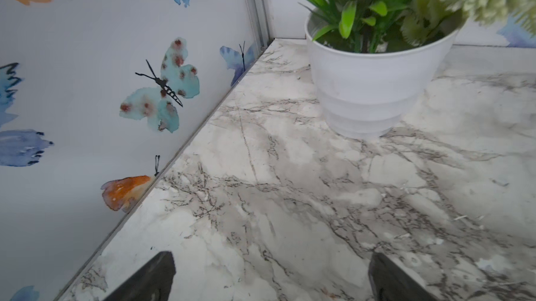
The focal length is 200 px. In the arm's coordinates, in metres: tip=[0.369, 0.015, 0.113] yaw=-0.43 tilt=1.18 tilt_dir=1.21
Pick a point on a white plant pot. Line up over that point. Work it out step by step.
White plant pot: at (372, 88)
Going straight down, the gripper lands at: (286, 291)
Gap right in the image ≈ 0.089 m
Gap up in the image ≈ 0.122 m
Image right, in the arm's axes = (cos(yaw), sin(yaw)) = (cos(-0.43), sin(-0.43)) = (0.909, -0.417)
Image up, in the arm's axes = (-sin(yaw), cos(yaw)) = (0.417, 0.909)
Move = gap right × image right + gap up × image up = 0.089 × (0.909, -0.417) + 0.122 × (0.417, 0.909) = (0.132, 0.074) m
Target = tip + move = (0.369, 0.015) + (0.132, 0.074) = (0.501, 0.089) m
Length of the move = √(0.132² + 0.074²) = 0.151 m
Lined up before the move (within 0.02 m)? 0.151 ≥ 0.02, so no
